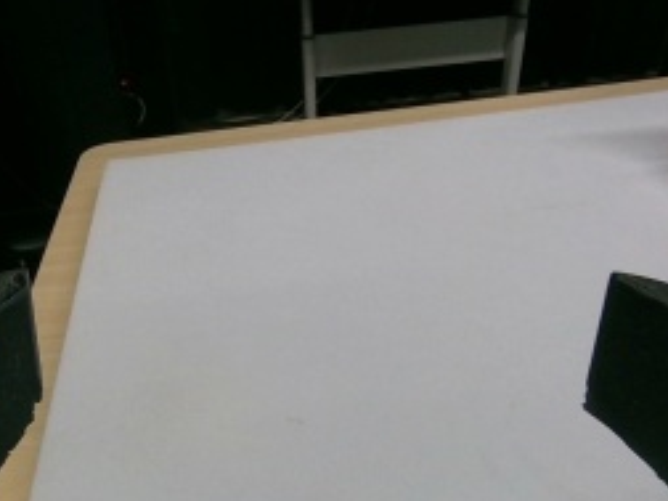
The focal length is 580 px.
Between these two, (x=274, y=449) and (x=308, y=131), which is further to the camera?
(x=308, y=131)

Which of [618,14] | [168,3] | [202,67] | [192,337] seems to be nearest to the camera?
[192,337]

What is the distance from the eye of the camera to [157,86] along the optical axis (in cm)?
173.7

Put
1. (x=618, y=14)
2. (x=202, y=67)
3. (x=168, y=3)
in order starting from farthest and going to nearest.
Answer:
(x=618, y=14), (x=202, y=67), (x=168, y=3)

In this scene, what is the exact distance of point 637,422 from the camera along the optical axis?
9.5 centimetres

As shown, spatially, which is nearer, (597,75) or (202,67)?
(202,67)

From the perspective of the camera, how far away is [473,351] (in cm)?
24.8

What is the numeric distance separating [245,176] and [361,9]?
1.64 metres

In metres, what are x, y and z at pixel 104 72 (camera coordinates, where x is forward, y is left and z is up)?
(1.325, 0.551, 0.428)

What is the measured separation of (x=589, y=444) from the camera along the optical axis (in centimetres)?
20.8

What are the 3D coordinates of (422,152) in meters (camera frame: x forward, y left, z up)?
(0.421, -0.062, 0.070)

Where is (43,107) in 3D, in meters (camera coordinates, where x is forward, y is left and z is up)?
(1.294, 0.690, 0.342)

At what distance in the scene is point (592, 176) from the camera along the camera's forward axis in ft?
1.24

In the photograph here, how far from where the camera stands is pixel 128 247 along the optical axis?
12.89 inches

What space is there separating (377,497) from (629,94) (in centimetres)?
43.8

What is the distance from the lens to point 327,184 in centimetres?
38.5

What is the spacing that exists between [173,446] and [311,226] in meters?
0.16

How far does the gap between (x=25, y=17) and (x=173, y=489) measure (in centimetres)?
132.5

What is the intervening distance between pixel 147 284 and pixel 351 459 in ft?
0.49

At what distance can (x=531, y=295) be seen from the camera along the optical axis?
27.9 cm

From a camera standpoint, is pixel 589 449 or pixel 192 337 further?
pixel 192 337

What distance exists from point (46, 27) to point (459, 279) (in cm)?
127.5

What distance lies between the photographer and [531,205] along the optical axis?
0.35 metres
